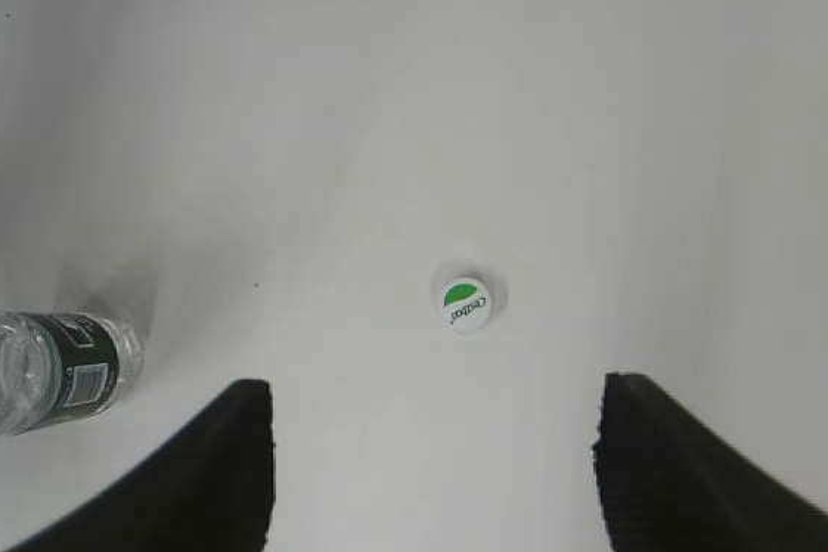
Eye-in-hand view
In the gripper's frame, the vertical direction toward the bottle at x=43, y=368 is down.
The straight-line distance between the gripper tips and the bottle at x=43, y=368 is 283 mm.
